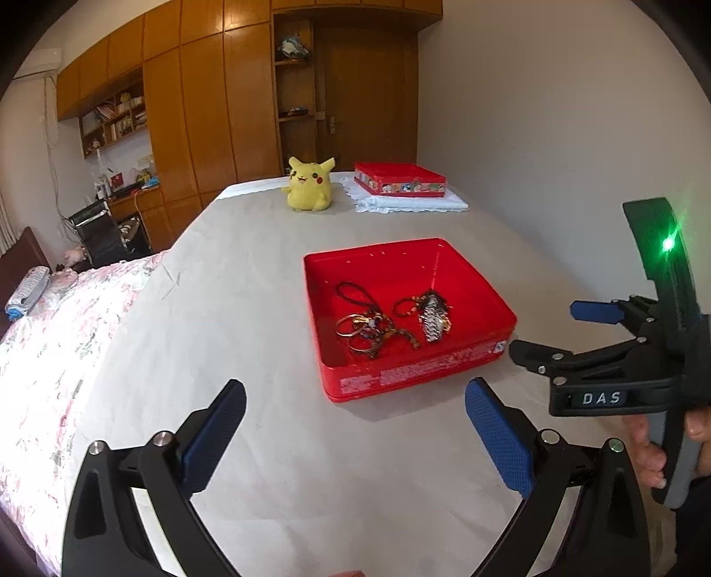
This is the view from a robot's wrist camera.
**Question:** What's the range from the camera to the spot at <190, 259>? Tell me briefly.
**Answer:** Depth: 56.0 centimeters.

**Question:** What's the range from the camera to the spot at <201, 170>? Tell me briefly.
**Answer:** Depth: 178.7 centimeters.

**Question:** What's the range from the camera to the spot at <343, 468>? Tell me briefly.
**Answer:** Depth: 23.9 centimeters.

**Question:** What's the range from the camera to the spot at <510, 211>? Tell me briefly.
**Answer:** Depth: 133.3 centimeters.

